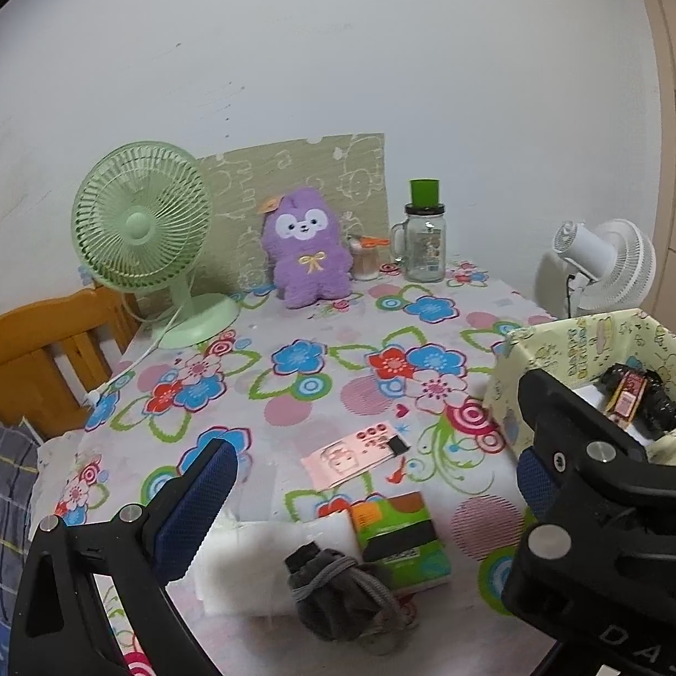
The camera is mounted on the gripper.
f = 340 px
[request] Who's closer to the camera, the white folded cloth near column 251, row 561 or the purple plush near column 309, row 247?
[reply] the white folded cloth
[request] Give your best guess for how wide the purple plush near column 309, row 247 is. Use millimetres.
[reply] 131 mm
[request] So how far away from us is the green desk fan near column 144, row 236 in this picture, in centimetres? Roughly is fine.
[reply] 34 cm
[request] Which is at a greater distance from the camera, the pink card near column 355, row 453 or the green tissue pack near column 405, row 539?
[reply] the pink card
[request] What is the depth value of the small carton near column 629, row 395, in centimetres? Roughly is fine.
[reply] 24 cm
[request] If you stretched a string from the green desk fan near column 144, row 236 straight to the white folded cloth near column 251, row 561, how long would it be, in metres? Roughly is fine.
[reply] 0.39 m
